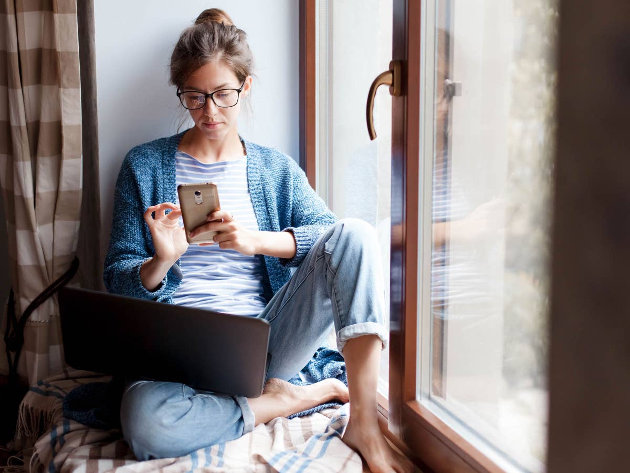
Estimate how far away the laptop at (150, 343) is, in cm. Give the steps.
Edges: (61, 327), (267, 361)
Physical size ≈ 39.2 cm
Size in pixels = √((267 − 61)² + (361 − 327)²) = 209 px
Focal length ≈ 580 px
Distance from the camera = focal length × physical size ÷ size in pixels = 580 × 39.2 ÷ 209 = 108.8 cm
